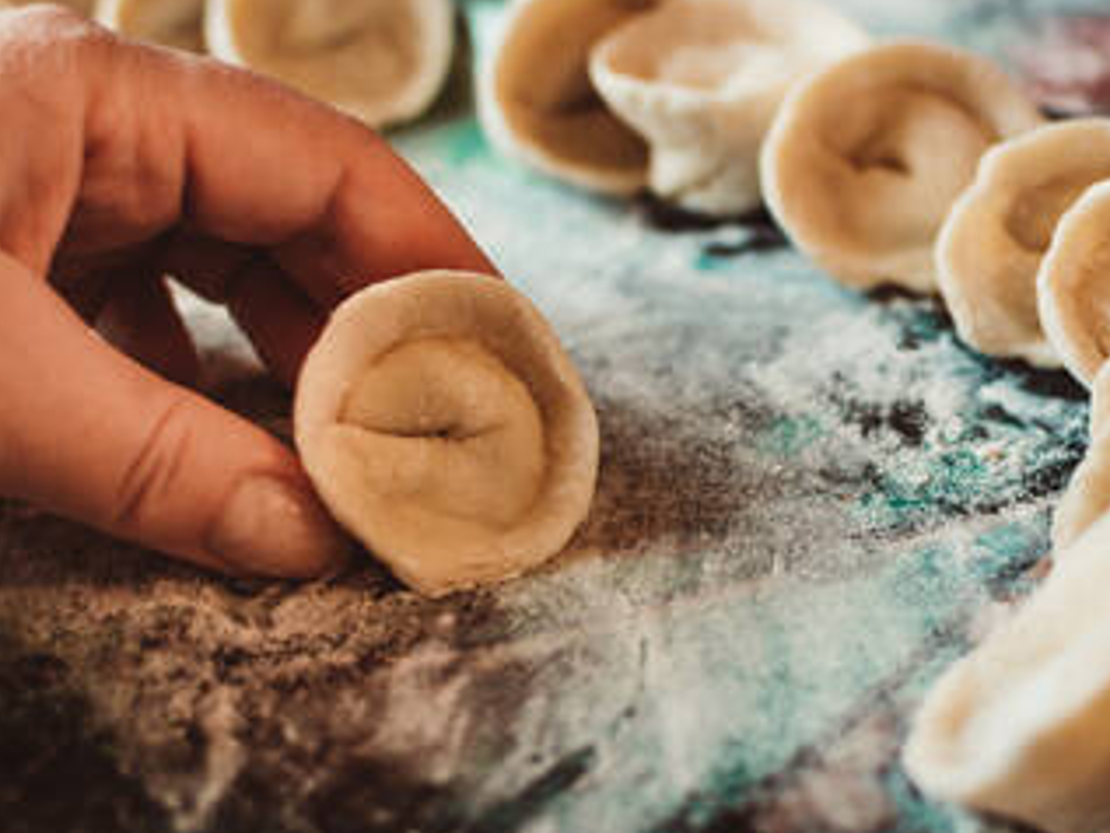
Checking: how far is point 316,516 from the dumpling held in hand at 446,428?
A) 0.02m B) 0.04m C) 0.01m
A
What's the camera's distance to the dumpling at 1097,680?
A) 0.08m B) 0.44m C) 0.25m D) 0.14m
C
Distance of the dumpling held in hand at 446,428 from the lens?
A) 0.10m B) 0.30m C) 0.17m
B
Distance of point 635,600 from the lens?
A) 1.64m B) 0.52m C) 0.92m D) 0.29m
D
